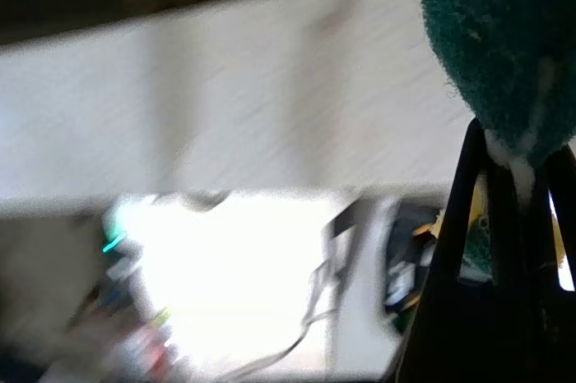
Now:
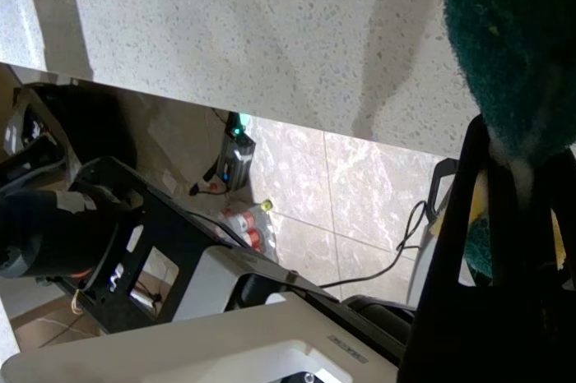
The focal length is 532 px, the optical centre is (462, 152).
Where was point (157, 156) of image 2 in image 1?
[21, 298]
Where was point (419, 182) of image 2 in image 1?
[318, 247]
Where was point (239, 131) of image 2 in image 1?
[109, 246]
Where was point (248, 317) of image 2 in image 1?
out of view
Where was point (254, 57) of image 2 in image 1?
[26, 148]
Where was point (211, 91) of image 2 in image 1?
out of view
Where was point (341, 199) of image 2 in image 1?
[242, 287]
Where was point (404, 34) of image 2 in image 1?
[166, 83]
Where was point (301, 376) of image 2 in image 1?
out of view
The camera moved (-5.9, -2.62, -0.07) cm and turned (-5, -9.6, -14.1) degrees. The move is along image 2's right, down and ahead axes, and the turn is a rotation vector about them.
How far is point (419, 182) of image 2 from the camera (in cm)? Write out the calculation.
In image 1: (318, 247)
Lens distortion: small
Without the rotation = (318, 247) rotated by (5, 9.6, 14.1) degrees = (398, 172)
Parallax in x = 398 - 419 = -21 px
Pixels from centre = 398 - 462 = -64 px
Depth = (focal length · move right - pixels from centre · move ahead) / parallax = (532 · (-5.9) - (-64) · (-0.07)) / (-21) = (-3138.8 - 4.48) / (-21) = -3143.28 / (-21) = 149.7 cm
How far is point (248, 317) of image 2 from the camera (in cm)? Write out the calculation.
In image 1: out of view, so can't triangulate
Depth ≈ 42.1 cm
